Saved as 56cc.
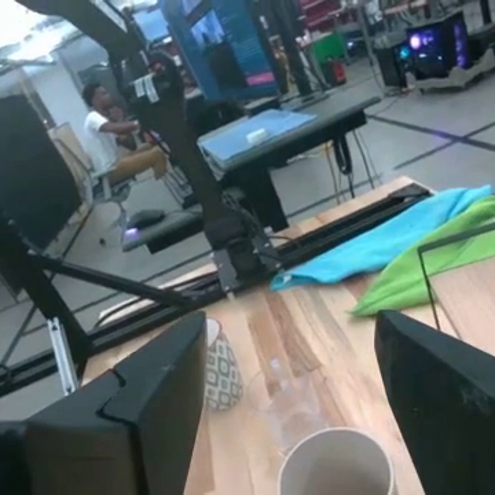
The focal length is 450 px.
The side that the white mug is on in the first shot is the right.
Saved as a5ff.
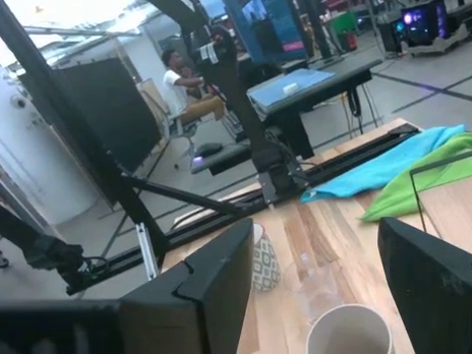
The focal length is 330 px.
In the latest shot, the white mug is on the right.
